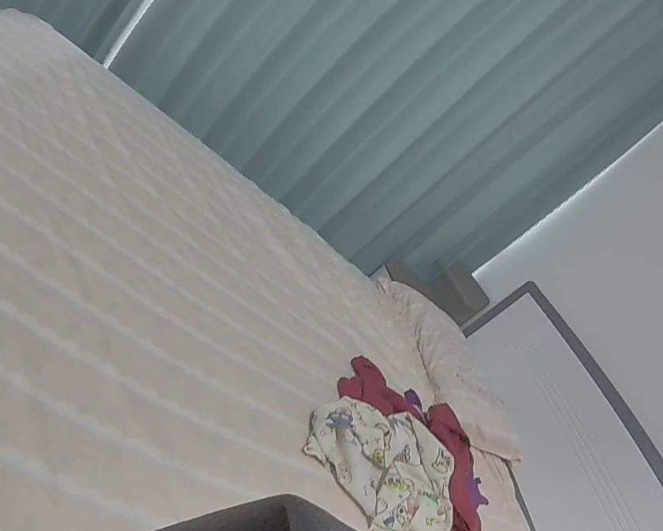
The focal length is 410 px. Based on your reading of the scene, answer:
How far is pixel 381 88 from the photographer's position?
1510 millimetres

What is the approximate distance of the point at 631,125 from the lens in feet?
5.35

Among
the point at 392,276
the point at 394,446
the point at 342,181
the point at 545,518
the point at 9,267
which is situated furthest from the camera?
the point at 392,276

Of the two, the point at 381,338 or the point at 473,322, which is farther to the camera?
the point at 473,322

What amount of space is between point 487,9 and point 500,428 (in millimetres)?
1488

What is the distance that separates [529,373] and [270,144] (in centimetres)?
129.4

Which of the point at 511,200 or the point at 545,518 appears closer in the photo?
the point at 545,518

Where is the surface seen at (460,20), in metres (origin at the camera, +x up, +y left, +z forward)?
(0.918, -0.468, 1.397)

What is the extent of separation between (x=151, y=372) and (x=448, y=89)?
1.49 m

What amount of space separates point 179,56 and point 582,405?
1.81m

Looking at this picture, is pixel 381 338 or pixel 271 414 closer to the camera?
pixel 271 414

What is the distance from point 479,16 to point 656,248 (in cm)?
107.4

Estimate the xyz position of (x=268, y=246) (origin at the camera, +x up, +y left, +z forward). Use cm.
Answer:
(5.0, 16.1, 105.0)

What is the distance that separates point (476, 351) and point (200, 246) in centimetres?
124.4

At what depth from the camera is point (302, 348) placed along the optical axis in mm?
819

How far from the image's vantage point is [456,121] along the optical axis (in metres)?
1.59

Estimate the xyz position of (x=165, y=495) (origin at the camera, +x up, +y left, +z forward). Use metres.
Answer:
(-0.242, 0.183, 0.378)

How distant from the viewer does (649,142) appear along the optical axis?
1604 mm

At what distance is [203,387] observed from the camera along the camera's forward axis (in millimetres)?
546

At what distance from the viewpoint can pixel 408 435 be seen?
69.2 centimetres

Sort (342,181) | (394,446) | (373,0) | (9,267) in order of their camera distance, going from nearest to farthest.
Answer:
(9,267)
(394,446)
(373,0)
(342,181)

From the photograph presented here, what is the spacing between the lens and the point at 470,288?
1.86m

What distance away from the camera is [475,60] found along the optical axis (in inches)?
57.97
